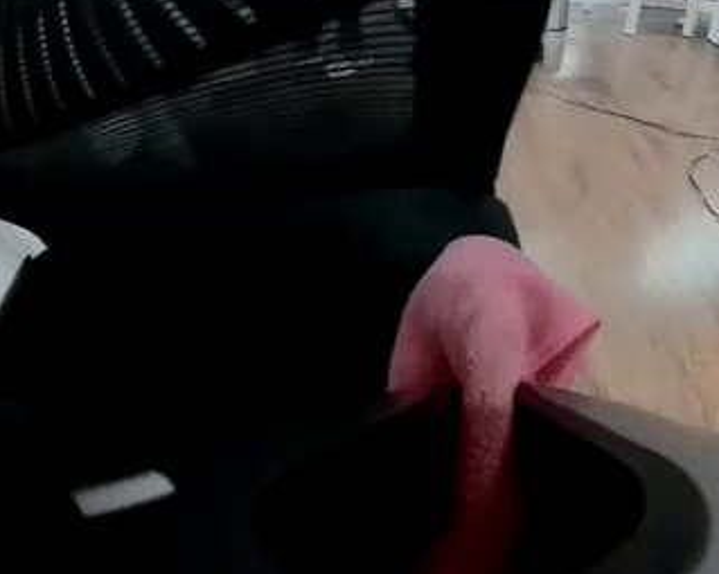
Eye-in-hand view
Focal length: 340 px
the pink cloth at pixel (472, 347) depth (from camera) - 0.106 metres
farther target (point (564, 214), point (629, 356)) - point (564, 214)
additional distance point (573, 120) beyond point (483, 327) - 0.785 metres
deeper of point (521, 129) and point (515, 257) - point (521, 129)
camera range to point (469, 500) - 0.096 metres
